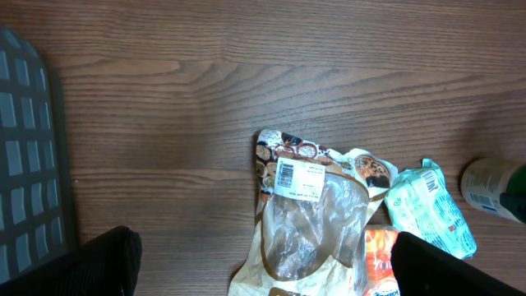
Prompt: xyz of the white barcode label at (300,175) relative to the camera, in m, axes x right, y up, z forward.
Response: (0.036, -0.027, 0.270)

